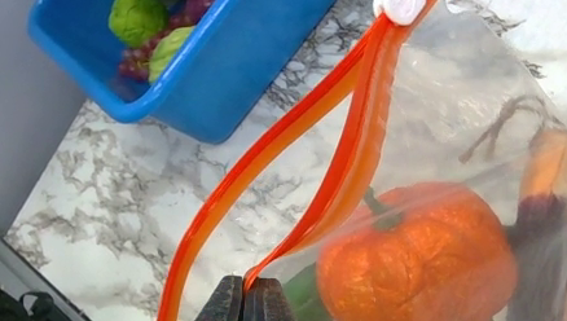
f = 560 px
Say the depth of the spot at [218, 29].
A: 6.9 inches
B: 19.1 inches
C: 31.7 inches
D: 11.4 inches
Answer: B
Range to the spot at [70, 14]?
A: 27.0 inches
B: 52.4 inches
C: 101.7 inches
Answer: A
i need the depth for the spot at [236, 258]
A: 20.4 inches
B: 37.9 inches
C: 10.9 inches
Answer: A
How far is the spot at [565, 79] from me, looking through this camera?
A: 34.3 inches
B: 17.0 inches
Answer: B
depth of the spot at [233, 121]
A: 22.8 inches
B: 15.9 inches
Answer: A
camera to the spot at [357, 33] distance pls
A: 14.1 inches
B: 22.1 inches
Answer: B
